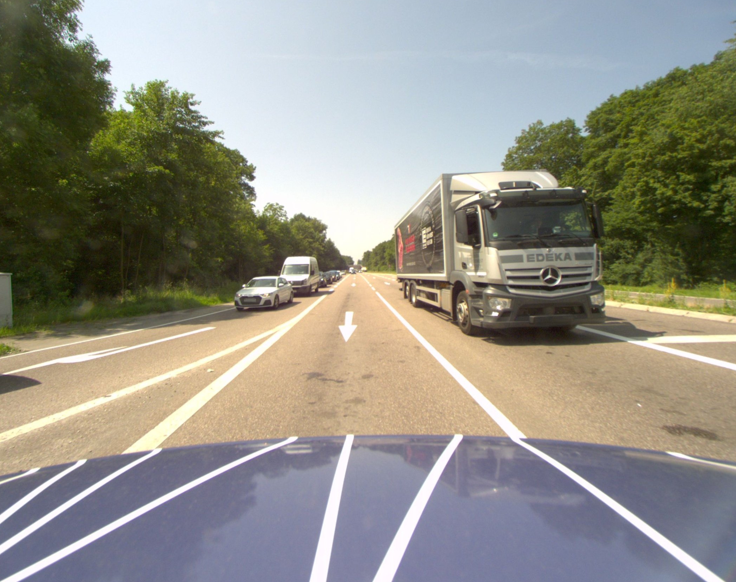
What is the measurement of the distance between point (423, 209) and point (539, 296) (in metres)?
4.61

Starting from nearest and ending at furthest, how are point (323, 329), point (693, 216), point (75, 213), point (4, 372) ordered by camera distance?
1. point (4, 372)
2. point (323, 329)
3. point (75, 213)
4. point (693, 216)

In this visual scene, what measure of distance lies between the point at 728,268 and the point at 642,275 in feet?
15.5

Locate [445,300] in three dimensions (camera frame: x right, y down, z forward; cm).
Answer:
(200, 22, 853)

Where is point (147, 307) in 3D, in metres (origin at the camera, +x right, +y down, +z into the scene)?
(-9.35, 0.69, 13.15)

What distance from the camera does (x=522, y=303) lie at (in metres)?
6.47

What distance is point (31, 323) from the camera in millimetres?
9612

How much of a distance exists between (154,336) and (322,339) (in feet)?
16.5

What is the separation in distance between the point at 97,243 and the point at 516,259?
22.9 m

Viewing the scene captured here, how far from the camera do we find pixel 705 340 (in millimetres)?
6773

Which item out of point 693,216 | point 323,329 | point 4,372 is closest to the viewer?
point 4,372

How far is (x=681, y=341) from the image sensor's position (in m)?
6.83

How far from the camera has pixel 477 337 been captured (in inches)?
301

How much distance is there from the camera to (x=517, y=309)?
6.45 metres

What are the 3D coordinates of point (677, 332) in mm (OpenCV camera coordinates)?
(6902, 909, 7642)

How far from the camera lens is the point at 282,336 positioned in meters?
8.32

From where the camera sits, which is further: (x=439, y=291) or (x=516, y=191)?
(x=439, y=291)

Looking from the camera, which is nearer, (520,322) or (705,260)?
(520,322)

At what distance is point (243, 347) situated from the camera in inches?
287

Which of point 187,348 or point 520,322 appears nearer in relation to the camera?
point 520,322

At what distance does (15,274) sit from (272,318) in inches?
374

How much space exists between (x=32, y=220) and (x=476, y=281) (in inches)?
670

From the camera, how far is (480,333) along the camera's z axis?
8.08m
